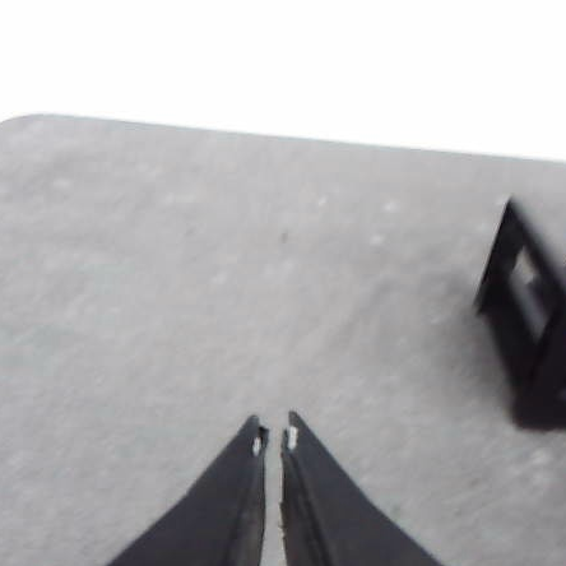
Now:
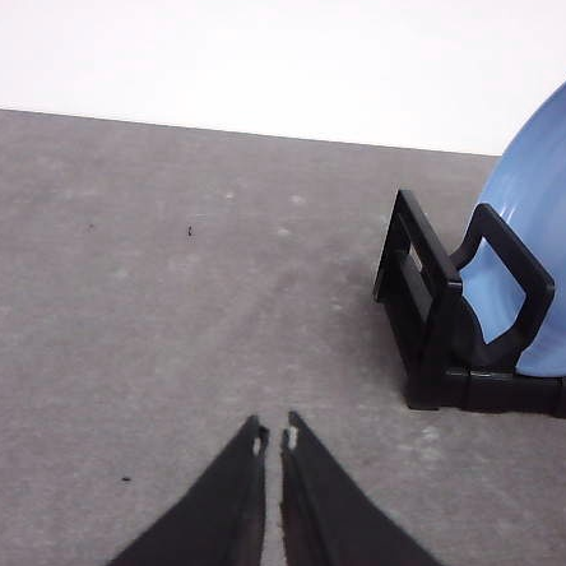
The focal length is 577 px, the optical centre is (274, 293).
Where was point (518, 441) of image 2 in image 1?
out of view
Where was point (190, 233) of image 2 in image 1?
[285, 240]
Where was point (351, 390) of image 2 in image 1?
[454, 406]
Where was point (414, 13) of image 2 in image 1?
[519, 15]
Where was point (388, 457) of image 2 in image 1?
[496, 478]
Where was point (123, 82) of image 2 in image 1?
[219, 90]
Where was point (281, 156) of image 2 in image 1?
[373, 162]
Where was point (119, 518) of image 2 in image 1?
hidden
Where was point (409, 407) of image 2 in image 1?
[518, 427]
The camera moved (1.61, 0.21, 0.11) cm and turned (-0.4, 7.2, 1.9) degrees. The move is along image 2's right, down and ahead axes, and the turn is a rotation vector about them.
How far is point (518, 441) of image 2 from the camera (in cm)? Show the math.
Same point in image 1: out of view, so can't triangulate
Estimated depth ≈ 30.4 cm
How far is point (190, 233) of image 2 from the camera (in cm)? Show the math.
Same point in image 1: (285, 240)
Lens distortion: small
Without the rotation = (285, 240) rotated by (0.4, -7.2, -1.9) degrees = (210, 236)
Parallax in x = 210 - 190 = 20 px
Pixels from centre = 210 - 274 = -64 px
Depth = (focal length * move right - pixels from centre * move ahead) / parallax = (577 * 1.61 - (-64) * 0.11) / 20 = (928.97 - (-7.04)) / 20 = 936.01 / 20 = 46.8 cm
